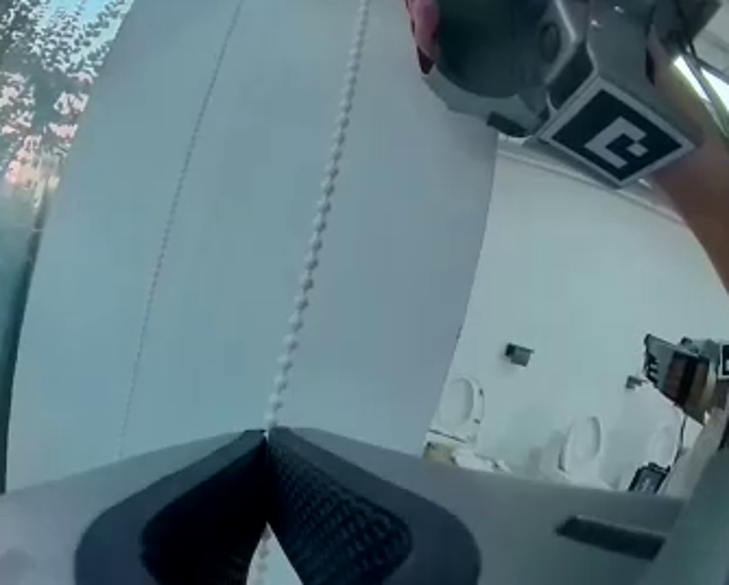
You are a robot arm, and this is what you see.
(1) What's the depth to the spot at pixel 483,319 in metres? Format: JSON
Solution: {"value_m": 2.380}
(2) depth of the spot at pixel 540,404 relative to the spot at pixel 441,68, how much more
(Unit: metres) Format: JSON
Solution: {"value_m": 2.163}
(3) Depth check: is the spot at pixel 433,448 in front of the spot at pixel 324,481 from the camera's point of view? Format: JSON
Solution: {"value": false}
